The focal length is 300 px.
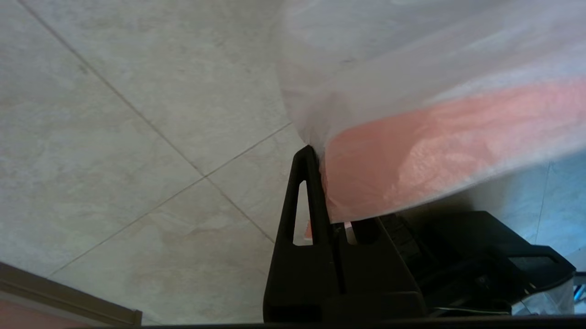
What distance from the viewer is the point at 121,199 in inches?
16.34

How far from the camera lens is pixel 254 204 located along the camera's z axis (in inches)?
19.47

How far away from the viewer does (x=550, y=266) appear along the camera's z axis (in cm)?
44.6

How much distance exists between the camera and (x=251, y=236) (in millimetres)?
535

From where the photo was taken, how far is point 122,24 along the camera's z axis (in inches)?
11.76

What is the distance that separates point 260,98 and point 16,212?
0.348m

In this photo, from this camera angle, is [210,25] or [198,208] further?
[198,208]

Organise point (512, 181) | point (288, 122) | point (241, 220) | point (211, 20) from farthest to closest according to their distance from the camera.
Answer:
point (512, 181) → point (241, 220) → point (288, 122) → point (211, 20)

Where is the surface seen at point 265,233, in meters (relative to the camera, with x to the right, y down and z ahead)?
(-0.049, 0.120, 0.542)

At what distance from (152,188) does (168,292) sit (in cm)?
24.7

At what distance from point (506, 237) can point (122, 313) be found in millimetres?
711

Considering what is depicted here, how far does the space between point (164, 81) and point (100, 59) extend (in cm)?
6.4

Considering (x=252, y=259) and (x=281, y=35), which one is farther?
(x=252, y=259)

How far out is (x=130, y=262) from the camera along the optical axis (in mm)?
492

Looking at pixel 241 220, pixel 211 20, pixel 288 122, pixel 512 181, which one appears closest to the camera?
pixel 211 20

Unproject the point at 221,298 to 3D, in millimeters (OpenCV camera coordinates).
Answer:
(-144, 268, 604)

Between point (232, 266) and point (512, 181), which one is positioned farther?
point (512, 181)

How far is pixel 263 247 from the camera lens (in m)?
0.563

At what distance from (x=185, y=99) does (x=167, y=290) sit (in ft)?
1.249

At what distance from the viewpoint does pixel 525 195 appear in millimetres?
726

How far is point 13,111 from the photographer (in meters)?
0.313

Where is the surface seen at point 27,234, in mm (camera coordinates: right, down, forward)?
(-363, 93, 405)

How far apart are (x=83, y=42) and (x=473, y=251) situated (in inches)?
23.44
